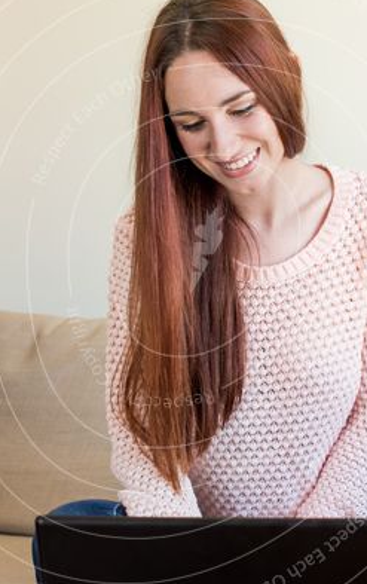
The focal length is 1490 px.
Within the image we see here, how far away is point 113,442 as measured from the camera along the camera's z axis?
202cm

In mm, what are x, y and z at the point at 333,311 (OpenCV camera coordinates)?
(199, 26, 1975)

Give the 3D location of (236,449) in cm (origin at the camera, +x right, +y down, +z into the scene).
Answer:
(7, 21, 196)

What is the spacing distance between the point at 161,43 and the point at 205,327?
37 cm

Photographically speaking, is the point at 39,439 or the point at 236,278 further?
the point at 39,439

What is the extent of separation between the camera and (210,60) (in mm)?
1884

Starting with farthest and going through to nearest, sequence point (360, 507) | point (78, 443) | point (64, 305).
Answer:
point (64, 305) > point (78, 443) > point (360, 507)

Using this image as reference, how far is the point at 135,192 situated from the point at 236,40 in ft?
0.79

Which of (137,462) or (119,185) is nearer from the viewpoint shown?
(137,462)

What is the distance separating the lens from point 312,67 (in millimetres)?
2873

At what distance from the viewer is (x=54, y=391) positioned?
2.69 metres

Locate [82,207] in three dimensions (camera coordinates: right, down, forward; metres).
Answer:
(-0.21, -0.18, 3.13)

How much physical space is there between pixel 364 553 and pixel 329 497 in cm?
43

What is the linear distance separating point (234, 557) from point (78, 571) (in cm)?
17

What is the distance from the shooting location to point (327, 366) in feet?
6.39

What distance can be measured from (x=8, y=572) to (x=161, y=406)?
1.69ft

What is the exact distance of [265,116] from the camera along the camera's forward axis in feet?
6.29

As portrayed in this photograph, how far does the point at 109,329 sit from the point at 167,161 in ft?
0.84

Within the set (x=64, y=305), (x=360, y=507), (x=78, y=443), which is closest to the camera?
(x=360, y=507)

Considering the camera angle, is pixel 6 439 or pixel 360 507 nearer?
pixel 360 507

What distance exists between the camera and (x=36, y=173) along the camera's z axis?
3.20 meters

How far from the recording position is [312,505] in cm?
188

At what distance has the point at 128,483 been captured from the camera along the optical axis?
1.94m
